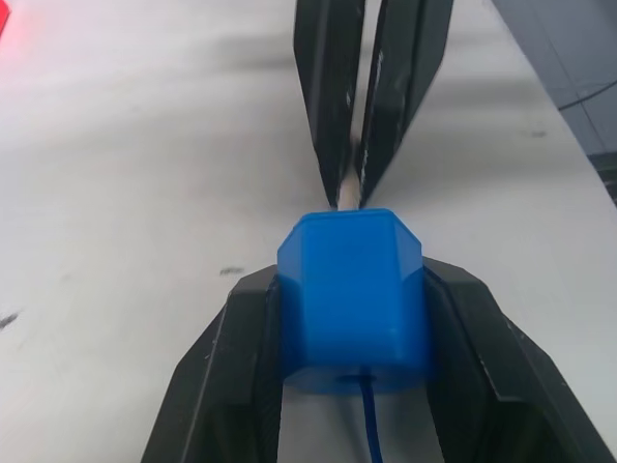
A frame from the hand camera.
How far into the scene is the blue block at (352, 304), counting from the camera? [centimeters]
About 7.3 centimeters.

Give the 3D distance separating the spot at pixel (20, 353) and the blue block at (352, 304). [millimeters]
About 92 millimeters.

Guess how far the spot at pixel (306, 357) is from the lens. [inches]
About 2.8 inches.

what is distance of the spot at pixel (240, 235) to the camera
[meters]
About 0.114 meters.

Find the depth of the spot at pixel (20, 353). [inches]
About 4.2 inches.

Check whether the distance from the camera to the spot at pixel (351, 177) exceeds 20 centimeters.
No.

